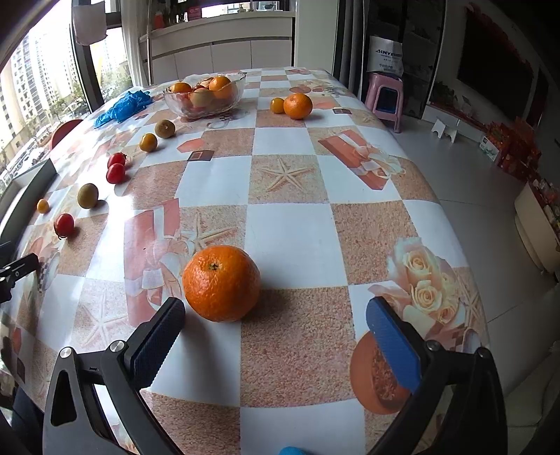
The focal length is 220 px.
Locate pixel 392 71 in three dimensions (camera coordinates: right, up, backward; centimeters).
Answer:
(87.0, 124.0, -104.8)

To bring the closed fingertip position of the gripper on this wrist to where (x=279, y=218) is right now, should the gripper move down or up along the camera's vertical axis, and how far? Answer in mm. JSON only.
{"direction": "up", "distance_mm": 51}

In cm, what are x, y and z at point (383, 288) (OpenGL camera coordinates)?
(6.6, -3.0, -11.7)

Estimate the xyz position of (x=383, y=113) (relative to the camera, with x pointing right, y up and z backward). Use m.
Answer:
(0.840, 0.973, -1.313)

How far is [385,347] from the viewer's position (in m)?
0.079

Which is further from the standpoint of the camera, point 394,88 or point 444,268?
point 394,88

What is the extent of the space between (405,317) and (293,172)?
0.471ft

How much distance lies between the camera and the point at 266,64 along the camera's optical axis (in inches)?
46.27

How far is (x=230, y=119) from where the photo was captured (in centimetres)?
25.5

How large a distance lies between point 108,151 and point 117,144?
2.0 cm

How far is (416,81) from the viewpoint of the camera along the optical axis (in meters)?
1.277

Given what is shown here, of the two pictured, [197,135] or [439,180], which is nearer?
[197,135]

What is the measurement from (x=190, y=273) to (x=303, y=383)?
78 mm

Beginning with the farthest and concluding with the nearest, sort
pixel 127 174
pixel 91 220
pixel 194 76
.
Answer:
pixel 194 76 > pixel 127 174 > pixel 91 220

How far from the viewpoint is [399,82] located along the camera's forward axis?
108.3 centimetres

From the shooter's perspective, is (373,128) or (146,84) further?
(146,84)

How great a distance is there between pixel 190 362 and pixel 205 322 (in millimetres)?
25

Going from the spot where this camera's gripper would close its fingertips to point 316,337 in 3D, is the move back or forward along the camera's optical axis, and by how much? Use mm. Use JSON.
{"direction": "back", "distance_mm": 25}

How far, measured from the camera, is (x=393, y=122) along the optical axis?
1421 mm

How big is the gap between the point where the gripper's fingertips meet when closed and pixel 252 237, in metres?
0.043

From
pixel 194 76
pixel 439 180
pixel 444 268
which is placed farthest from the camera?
pixel 439 180

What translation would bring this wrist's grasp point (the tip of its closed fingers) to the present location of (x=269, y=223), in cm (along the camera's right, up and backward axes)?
(-0.5, 4.7, -1.9)

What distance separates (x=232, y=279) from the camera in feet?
0.300

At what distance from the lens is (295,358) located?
0.098 metres

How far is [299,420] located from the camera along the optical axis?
7.7 cm

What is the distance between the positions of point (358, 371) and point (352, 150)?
19.8cm

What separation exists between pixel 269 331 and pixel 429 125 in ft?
8.270
